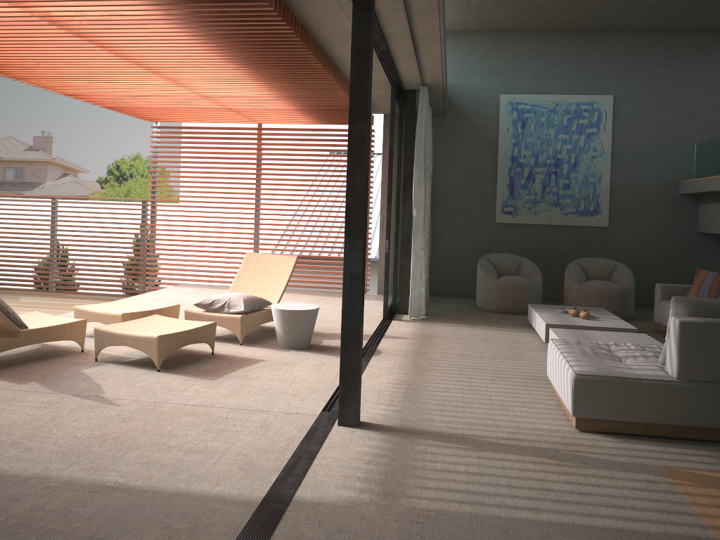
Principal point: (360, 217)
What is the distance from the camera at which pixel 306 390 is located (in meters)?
4.62

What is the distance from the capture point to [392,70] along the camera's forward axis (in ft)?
22.6

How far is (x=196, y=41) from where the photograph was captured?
5467 millimetres

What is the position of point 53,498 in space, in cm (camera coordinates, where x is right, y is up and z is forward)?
(-138, -127, 281)

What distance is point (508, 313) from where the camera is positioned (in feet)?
28.0

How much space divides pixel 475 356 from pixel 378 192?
1069 centimetres

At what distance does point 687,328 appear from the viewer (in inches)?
147

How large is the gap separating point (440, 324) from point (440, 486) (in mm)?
4532

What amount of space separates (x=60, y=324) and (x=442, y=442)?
3.53 meters

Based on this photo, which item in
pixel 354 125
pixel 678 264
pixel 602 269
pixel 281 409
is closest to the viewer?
pixel 354 125

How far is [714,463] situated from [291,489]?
235 centimetres

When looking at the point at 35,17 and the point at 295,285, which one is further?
the point at 295,285

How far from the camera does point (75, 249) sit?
11.1 m

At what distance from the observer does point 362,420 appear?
395 cm

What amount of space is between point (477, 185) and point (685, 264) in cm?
338

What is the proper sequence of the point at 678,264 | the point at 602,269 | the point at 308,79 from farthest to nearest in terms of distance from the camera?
the point at 678,264
the point at 602,269
the point at 308,79

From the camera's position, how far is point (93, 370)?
196 inches

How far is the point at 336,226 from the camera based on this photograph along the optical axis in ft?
34.1

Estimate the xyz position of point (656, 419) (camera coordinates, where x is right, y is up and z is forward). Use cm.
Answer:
(179, -122, 376)

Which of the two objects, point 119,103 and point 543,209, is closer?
point 119,103

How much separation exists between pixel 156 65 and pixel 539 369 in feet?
15.8

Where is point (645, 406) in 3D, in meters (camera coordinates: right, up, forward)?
(1.73, -1.14, 3.77)

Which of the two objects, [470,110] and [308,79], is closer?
[308,79]
